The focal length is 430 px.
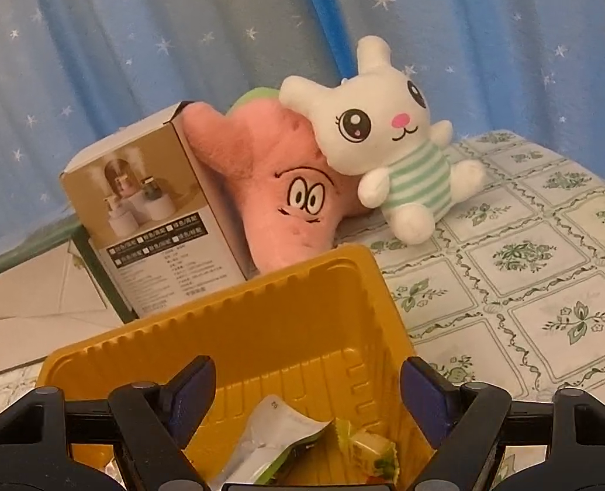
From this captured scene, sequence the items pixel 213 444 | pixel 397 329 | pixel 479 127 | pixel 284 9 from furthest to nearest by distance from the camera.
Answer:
pixel 479 127 → pixel 284 9 → pixel 213 444 → pixel 397 329

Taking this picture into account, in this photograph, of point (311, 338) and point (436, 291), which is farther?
point (436, 291)

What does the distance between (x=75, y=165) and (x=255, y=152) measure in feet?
0.598

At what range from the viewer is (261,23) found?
1.673ft

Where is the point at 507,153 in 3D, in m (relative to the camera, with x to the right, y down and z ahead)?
(0.251, -0.115, 0.488)

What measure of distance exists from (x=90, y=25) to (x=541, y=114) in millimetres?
754

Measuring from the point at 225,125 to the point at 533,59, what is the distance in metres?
0.471

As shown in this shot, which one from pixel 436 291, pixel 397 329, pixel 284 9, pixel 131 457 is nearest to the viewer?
pixel 131 457

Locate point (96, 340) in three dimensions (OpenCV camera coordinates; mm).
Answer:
(-158, 71, 304)

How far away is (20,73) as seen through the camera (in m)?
0.640

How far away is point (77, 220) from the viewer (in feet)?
1.383

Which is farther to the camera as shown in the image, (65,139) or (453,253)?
(65,139)

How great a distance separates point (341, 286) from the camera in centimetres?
28.4

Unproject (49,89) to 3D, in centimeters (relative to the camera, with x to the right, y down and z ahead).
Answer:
(-45.8, -28.7, 66.5)

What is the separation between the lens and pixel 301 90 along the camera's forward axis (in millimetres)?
382

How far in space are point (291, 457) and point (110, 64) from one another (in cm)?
69.0

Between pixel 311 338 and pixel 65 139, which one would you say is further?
pixel 65 139

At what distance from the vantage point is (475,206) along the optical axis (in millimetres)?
413

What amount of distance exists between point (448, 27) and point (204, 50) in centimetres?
35.5

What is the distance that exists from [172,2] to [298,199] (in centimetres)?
41.2

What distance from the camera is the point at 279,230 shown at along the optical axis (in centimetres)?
38.5

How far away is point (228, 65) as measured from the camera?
60.8cm

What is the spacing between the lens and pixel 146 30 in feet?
1.953
